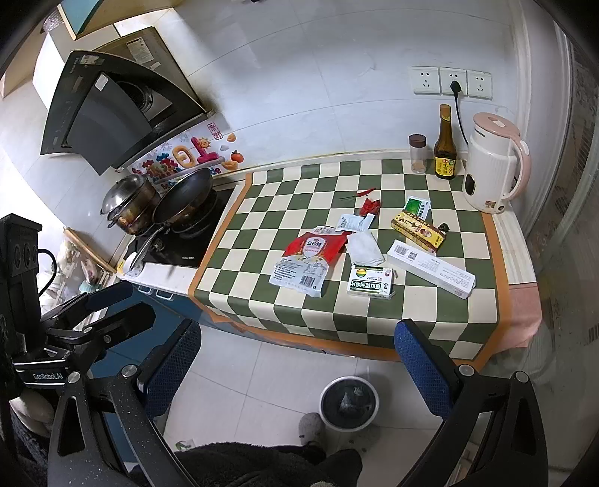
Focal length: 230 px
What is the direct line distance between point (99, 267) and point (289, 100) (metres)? Somewhere around 1.179 m.
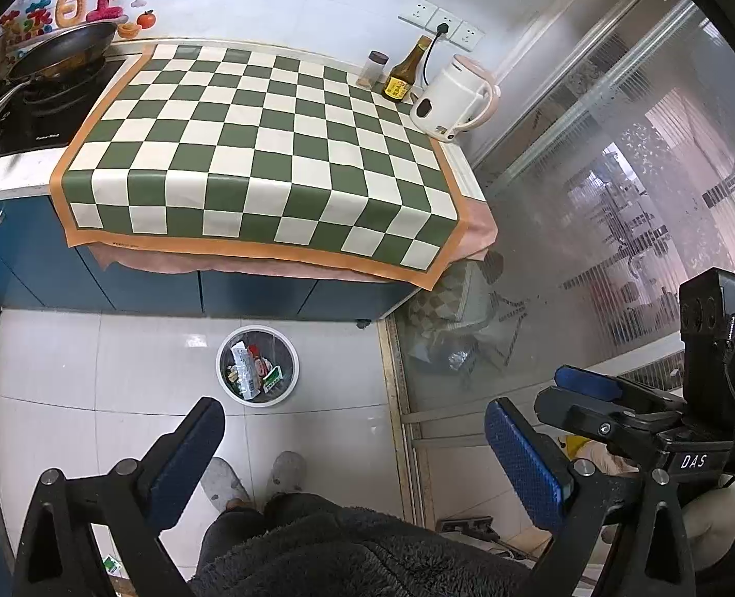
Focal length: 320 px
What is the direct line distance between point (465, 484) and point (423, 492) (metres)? Somewhere around 0.218 m.
